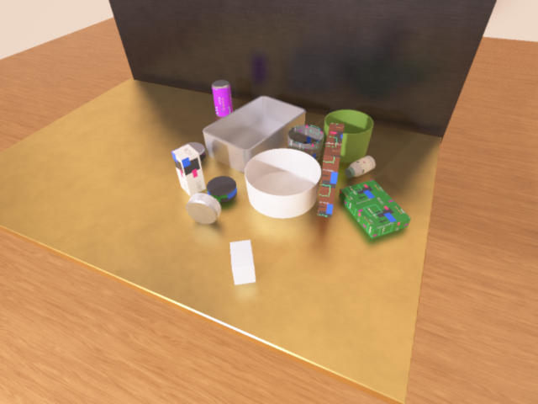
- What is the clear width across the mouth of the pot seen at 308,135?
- ~0.108 metres.
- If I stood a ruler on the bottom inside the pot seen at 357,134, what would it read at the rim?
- ~0.102 metres.
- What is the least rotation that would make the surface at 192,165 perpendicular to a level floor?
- ~0°.
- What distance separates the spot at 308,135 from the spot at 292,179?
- ~0.187 metres.
